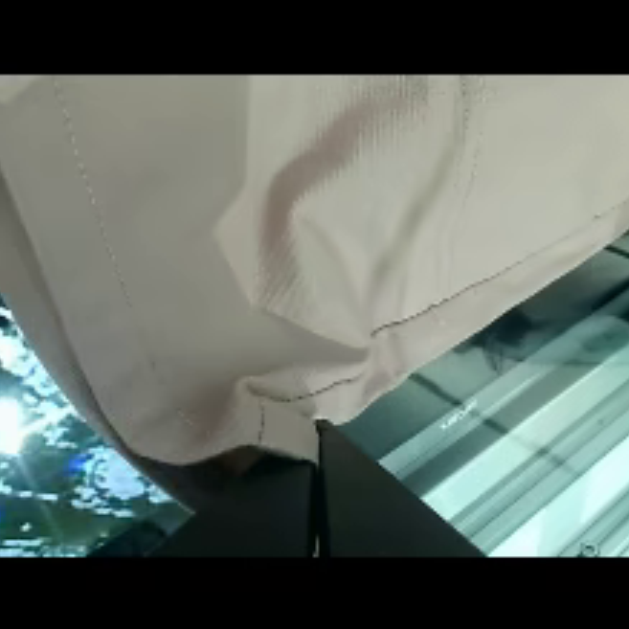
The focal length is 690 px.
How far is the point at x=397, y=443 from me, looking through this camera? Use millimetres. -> 282 mm
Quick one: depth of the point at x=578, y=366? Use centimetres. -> 33.5 cm
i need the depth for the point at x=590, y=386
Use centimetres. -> 34.5 cm
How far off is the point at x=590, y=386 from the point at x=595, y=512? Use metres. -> 0.084 m
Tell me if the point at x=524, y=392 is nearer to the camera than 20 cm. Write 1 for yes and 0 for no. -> 0
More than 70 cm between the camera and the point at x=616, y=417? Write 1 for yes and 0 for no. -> 0
